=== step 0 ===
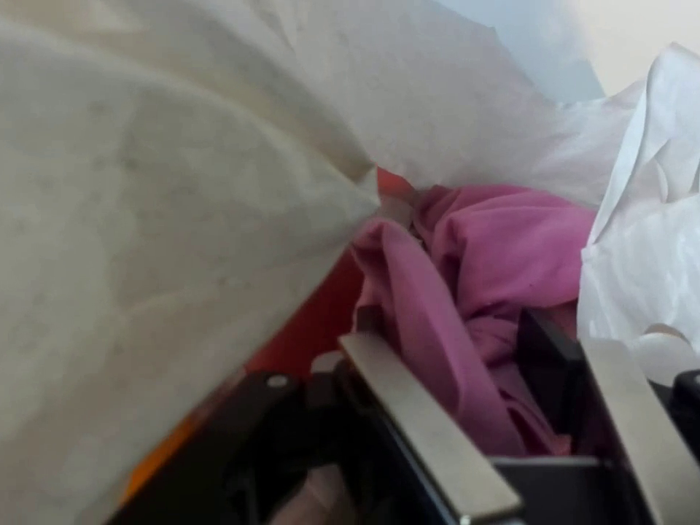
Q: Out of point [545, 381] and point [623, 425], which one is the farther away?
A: point [545, 381]
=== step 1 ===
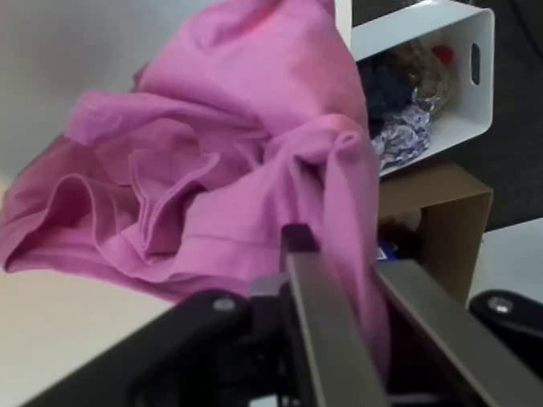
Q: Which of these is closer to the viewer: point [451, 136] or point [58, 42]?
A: point [58, 42]
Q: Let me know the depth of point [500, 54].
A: ~143.7cm
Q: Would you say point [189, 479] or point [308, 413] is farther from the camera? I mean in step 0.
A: point [308, 413]
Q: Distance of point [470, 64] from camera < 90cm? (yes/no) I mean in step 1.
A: no
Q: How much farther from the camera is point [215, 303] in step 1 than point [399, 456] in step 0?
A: 3.0cm
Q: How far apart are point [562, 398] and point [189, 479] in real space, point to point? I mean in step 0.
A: ~7.9cm
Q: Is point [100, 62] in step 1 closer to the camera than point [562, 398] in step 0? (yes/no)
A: no
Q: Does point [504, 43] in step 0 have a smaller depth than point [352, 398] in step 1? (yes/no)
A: no
